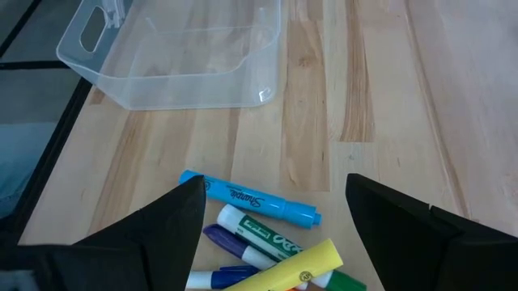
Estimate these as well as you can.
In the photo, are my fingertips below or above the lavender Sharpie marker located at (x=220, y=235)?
Above
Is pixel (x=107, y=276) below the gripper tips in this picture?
Yes
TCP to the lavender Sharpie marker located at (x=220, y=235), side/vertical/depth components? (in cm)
Left by 4.0cm; down by 8.3cm; forward by 7.1cm
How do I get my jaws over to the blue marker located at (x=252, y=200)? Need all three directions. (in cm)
Left by 1.5cm; down by 6.0cm; forward by 8.5cm
